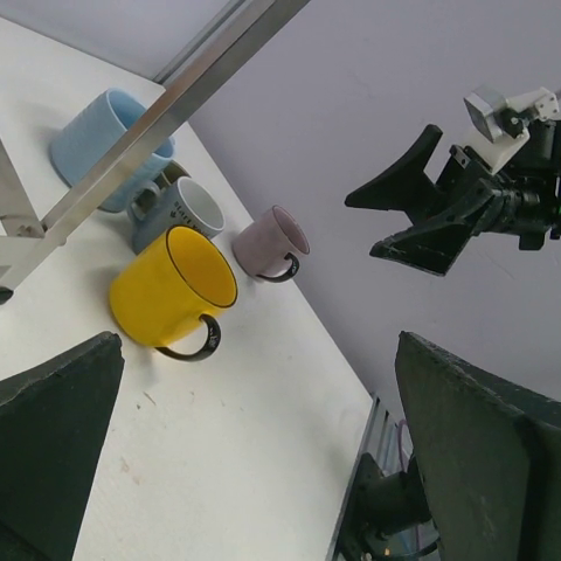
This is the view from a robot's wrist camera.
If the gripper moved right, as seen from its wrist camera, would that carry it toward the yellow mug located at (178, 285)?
no
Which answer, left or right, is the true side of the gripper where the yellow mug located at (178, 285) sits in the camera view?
left
